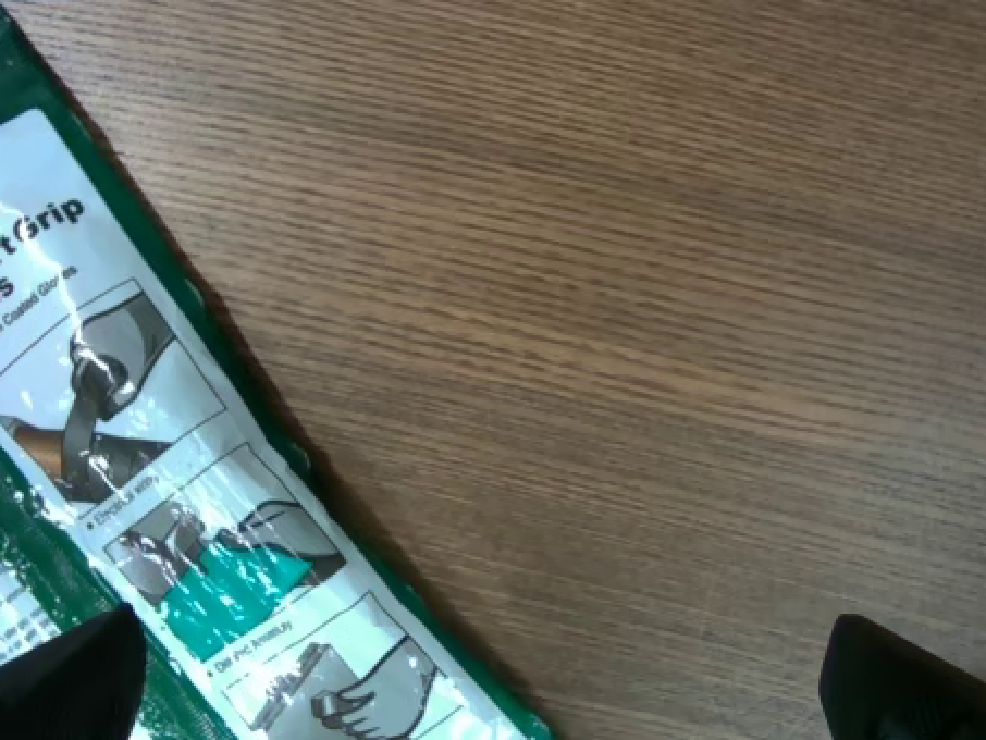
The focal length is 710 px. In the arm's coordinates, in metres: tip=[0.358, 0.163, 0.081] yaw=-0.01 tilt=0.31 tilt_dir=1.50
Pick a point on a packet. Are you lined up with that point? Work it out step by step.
Packet: at (51, 471)
Where the gripper would land: (478, 481)
Offset right in the picture: about -0.105 m
Offset up in the picture: about 0.005 m
Picture right, in the arm's axes = (cos(yaw), sin(yaw)) = (cos(-0.01), sin(-0.01)) = (1.000, -0.010)
Picture up, in the arm's axes = (-sin(yaw), cos(yaw)) = (0.010, 1.000)
Move = offset right * picture right + offset up * picture up = -0.105 * (1.000, -0.010) + 0.005 * (0.010, 1.000) = (-0.105, 0.006) m
Goal = tip + move = (0.358, 0.163) + (-0.105, 0.006) = (0.253, 0.169) m
Distance to move = sqrt((-0.105)^2 + 0.006^2) = 0.105 m
Lined up (within 0.02 m)? 0.105 >= 0.02, so no
